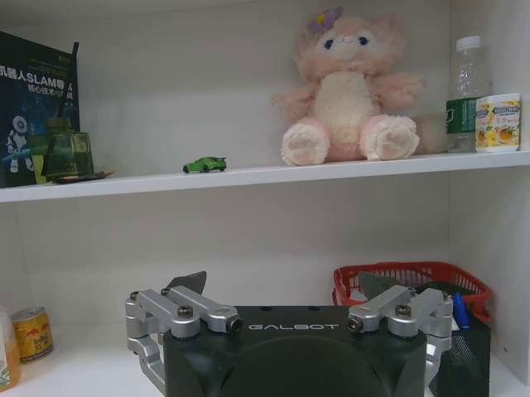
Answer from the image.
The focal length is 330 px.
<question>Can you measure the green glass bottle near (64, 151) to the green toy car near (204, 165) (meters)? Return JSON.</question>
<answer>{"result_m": 0.278}</answer>
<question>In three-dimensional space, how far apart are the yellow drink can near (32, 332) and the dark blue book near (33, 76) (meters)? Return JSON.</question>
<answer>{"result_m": 0.486}</answer>
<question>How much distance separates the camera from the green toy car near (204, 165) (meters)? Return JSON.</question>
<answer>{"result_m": 0.514}</answer>
